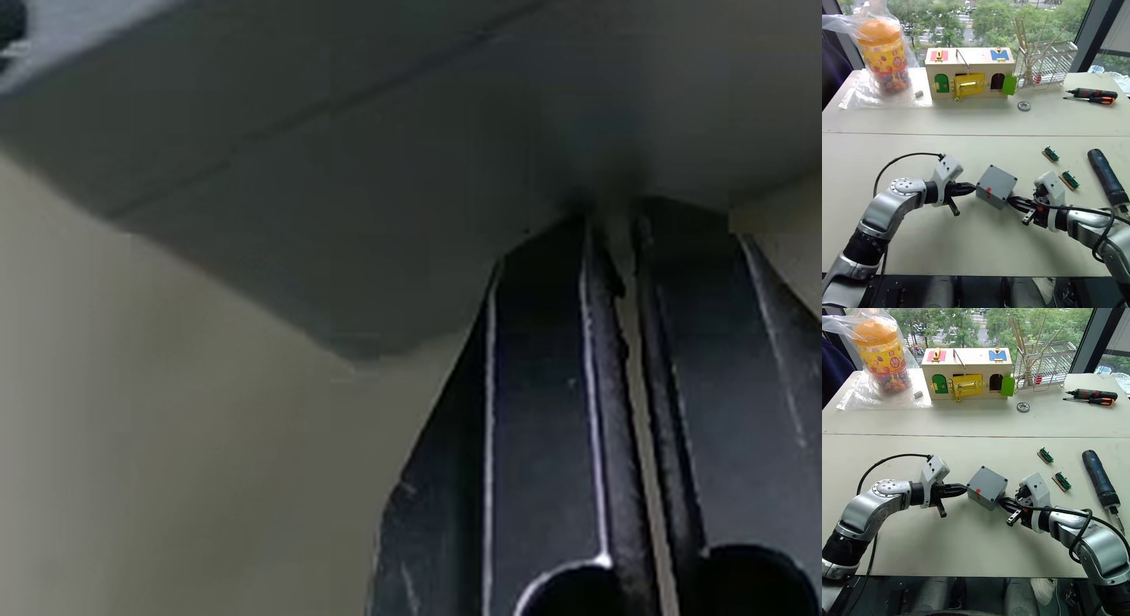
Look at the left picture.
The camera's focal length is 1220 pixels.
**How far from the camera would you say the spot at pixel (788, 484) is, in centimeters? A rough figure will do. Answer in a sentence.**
Seen from the camera, the spot at pixel (788, 484) lies at a depth of 6 cm.

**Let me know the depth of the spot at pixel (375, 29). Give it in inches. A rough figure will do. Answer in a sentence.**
The spot at pixel (375, 29) is at a depth of 3 in.

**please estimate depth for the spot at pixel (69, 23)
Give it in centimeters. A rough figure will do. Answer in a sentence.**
Seen from the camera, the spot at pixel (69, 23) lies at a depth of 7 cm.

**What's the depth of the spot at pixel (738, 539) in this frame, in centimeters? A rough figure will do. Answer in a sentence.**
The spot at pixel (738, 539) lies at roughly 6 cm from the camera.

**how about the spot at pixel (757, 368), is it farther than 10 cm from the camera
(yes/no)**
no

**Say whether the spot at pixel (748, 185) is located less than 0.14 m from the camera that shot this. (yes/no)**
yes

